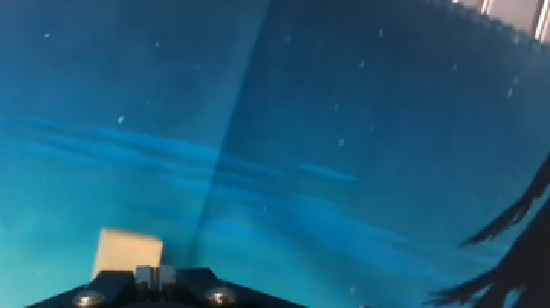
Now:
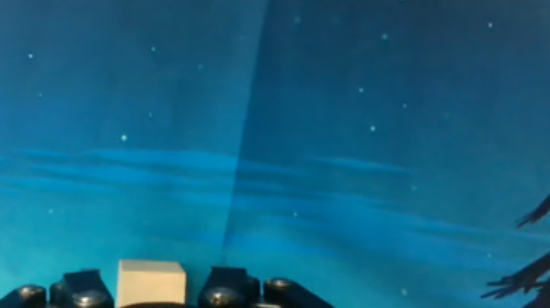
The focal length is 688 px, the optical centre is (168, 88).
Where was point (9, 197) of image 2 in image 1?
[10, 159]
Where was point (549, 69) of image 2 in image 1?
[501, 113]
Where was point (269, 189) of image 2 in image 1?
[244, 185]
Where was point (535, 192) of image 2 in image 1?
[477, 220]
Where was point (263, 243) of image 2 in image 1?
[232, 232]
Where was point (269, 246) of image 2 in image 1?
[237, 235]
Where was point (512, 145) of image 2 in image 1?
[461, 176]
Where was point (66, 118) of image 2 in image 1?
[71, 95]
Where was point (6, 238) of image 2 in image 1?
[2, 196]
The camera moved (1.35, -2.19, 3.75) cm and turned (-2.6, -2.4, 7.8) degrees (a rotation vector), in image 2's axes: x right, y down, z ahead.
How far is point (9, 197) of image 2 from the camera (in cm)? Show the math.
Same point in image 1: (10, 159)
Lens distortion: small
With the camera's turn undone = (10, 159) rotated by (2.6, 2.4, -7.8) degrees = (49, 146)
Shift in y = 146 - 197 = -51 px
Pixels from centre = 146 - 88 = 58 px
Depth = (focal length × move down - pixels from centre × move ahead) / shift = (688 × (-2.19) - 58 × 3.75) / (-51) = (-1506.72 - 217.5) / (-51) = -1724.22 / (-51) = 33.8 cm
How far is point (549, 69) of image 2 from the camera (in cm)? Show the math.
Same point in image 1: (501, 113)
Lens distortion: small
With the camera's turn undone = (501, 113) rotated by (2.6, 2.4, -7.8) degrees = (536, 34)
Shift in y = 34 - 69 = -35 px
Pixels from centre = 34 - 88 = -54 px
Depth = (focal length × move down - pixels from centre × move ahead) / shift = (688 × (-2.19) - (-54) × 3.75) / (-35) = (-1506.72 - (-202.5)) / (-35) = -1304.22 / (-35) = 37.3 cm
